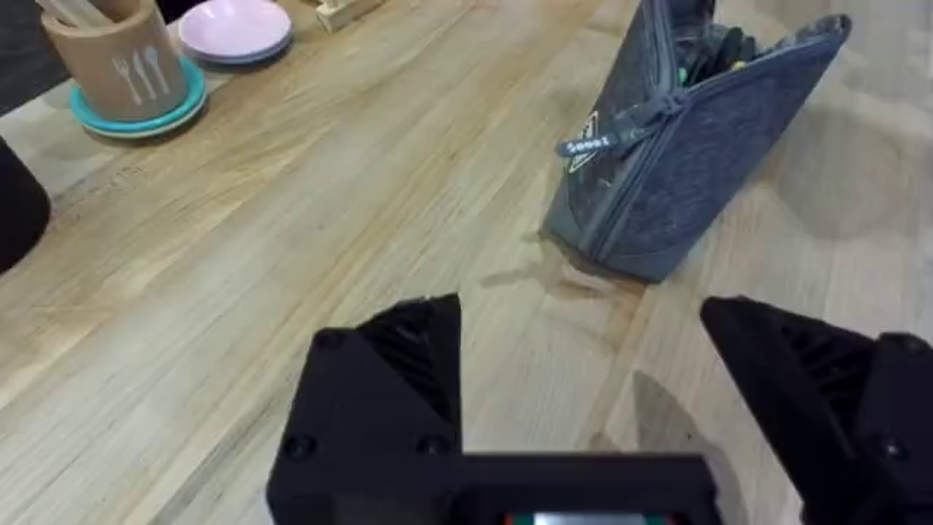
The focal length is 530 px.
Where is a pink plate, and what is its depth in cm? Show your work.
Location: (228, 28)
Edges: (180, 28), (290, 28)
Span in the image = 290 - 180 = 110 px
Actual span: about 7.9 cm
Distance from the camera = focal length * actual span / span in the image = 530 * 7.9 / 110 = 38.1 cm
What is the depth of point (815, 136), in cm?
38.9
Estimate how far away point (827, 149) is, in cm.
38.1
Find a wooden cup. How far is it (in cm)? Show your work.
Location: (118, 57)
Edges: (72, 75), (168, 40)
Span in the image = sqrt((168 - 72)^2 + (75 - 40)^2) = 102 px
Actual span: about 5.6 cm
Distance from the camera = focal length * actual span / span in the image = 530 * 5.6 / 102 = 29.1 cm
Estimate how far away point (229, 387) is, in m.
0.249
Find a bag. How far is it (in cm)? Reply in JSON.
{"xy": [668, 148], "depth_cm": 26.0}
